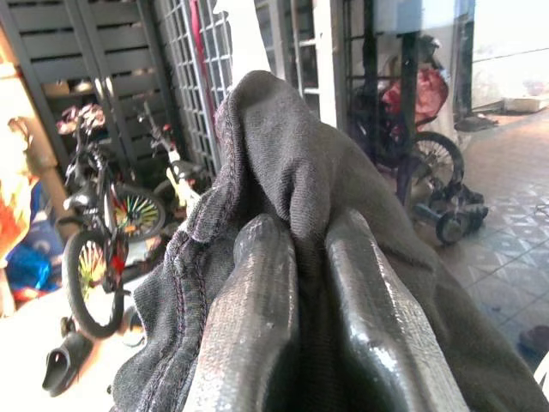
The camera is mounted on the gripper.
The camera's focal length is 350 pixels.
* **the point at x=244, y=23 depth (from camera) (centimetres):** 109.9
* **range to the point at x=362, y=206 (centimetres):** 11.9
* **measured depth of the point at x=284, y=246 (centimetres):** 7.6
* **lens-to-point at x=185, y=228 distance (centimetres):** 10.2
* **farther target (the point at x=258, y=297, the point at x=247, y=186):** point at x=247, y=186
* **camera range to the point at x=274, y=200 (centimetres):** 9.4
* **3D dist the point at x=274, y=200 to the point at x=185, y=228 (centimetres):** 2.9
